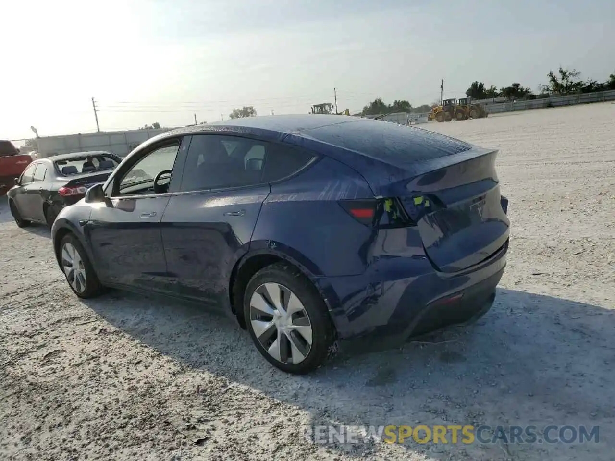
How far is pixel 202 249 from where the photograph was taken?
3748 millimetres

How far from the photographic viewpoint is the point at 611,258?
4836 mm

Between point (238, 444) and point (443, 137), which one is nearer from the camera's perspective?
point (238, 444)

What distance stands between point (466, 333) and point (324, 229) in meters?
1.47

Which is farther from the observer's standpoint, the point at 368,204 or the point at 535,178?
the point at 535,178

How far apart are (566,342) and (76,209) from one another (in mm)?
4503

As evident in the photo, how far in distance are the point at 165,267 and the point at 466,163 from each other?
2428mm

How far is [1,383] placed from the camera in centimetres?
375

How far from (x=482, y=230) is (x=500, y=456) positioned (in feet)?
4.48

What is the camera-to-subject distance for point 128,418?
10.3ft

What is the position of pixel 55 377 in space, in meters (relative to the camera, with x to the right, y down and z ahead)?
(-1.84, 1.07, 3.76)

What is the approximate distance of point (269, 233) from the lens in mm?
3248

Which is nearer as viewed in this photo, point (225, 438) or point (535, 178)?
point (225, 438)

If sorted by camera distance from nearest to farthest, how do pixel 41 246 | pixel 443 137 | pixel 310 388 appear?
pixel 310 388 < pixel 443 137 < pixel 41 246

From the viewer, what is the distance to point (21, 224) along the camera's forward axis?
10.5 m

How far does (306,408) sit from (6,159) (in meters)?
14.5

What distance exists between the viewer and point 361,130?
370 cm

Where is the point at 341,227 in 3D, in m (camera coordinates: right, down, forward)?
(0.20, -0.02, 2.98)

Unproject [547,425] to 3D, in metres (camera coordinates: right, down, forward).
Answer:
(1.24, 1.01, 2.66)

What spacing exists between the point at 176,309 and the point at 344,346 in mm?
2313

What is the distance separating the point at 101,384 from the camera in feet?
11.7

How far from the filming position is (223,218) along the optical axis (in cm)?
357

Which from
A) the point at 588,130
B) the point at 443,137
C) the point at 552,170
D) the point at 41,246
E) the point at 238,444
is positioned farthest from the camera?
the point at 588,130
